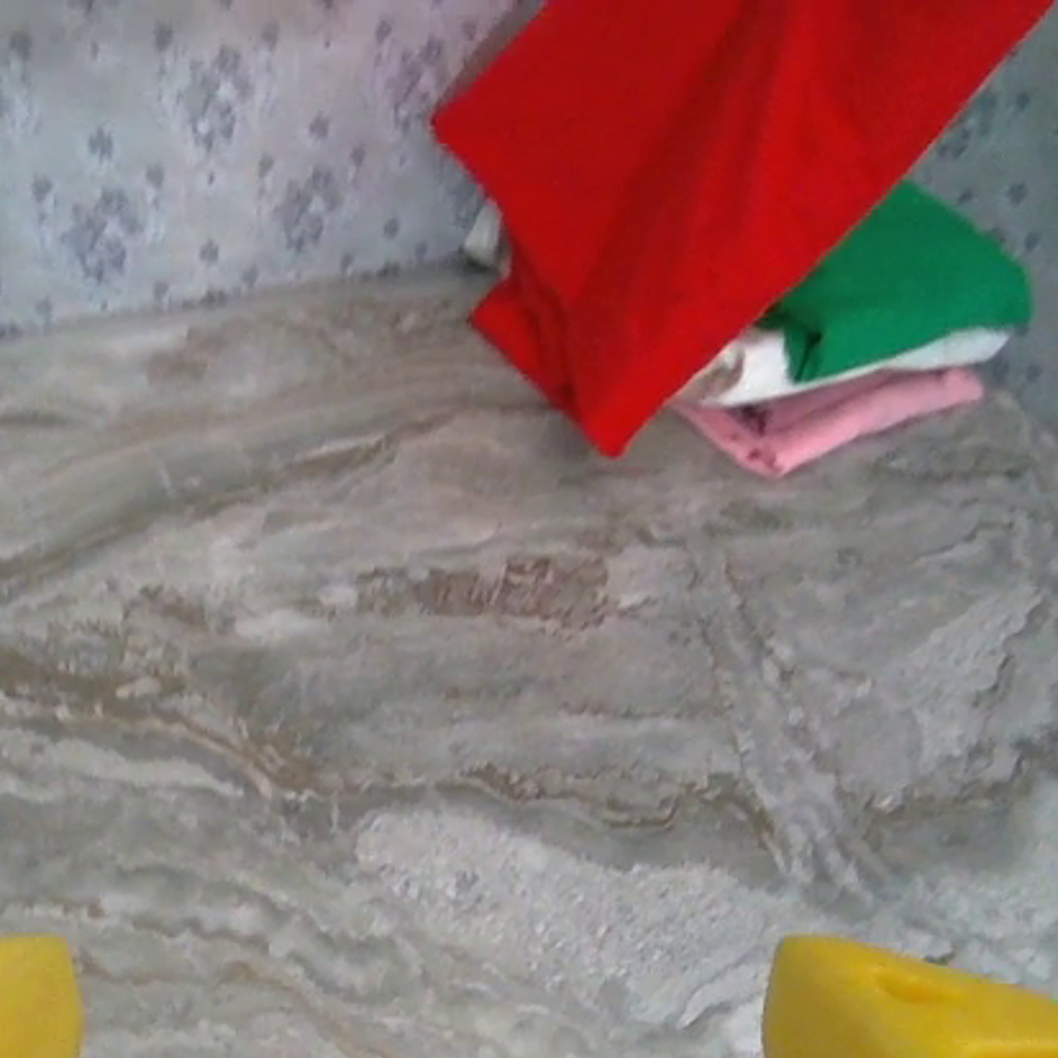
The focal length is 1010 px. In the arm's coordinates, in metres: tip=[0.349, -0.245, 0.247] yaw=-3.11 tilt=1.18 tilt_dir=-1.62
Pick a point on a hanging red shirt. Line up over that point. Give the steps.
Hanging red shirt: pixel (703, 180)
Spot straight below the gripper: below the image
Offset right in the image ≈ 0.137 m
Offset up in the image ≈ 0.382 m
Image right, in the arm's axes = (cos(yaw), sin(yaw)) = (cos(-3.11), sin(-3.11)) = (-1.000, -0.032)
Image up, in the arm's axes = (-sin(yaw), cos(yaw)) = (0.032, -1.000)
Move = offset right × image right + offset up × image up = 0.137 × (-1.000, -0.032) + 0.382 × (0.032, -1.000) = (-0.125, -0.386) m
New position = tip + move = (0.349, -0.245) + (-0.125, -0.386) = (0.224, -0.631) m
Distance to move = √((-0.125)² + (-0.386)²) = 0.406 m
Already lined up (within 0.02 m)? 0.406 ≥ 0.02, so no
